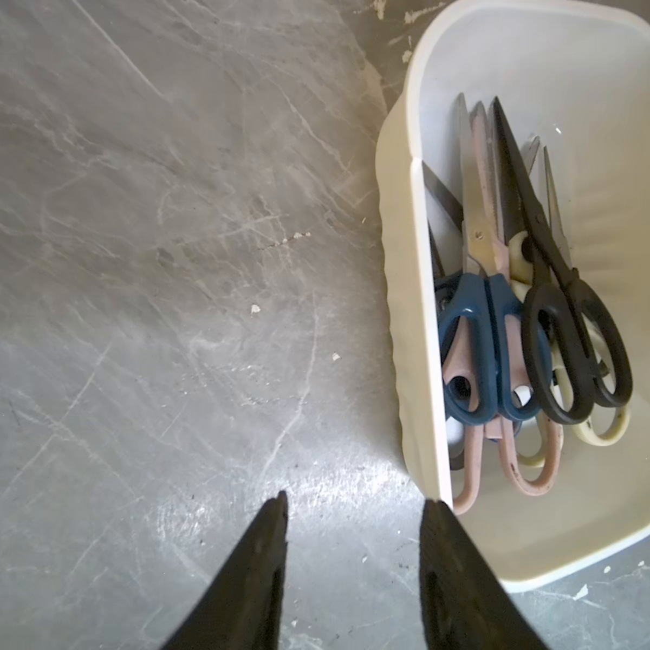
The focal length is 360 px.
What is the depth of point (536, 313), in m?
0.190
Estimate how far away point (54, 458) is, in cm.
16.2
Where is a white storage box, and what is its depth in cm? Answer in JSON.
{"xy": [579, 69], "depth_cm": 18.7}
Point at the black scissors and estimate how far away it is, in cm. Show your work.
Position in the image: (558, 305)
Edges: (496, 98), (591, 411)
Size in the image = √((591 - 496)² + (411 - 98)²) = 327 px
Real size ≈ 16.9 cm
Distance = focal length × real size / size in the image = 360 × 16.9 / 327 = 18.6 cm
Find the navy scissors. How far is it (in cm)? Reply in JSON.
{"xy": [478, 321], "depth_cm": 18.4}
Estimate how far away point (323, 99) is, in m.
0.191
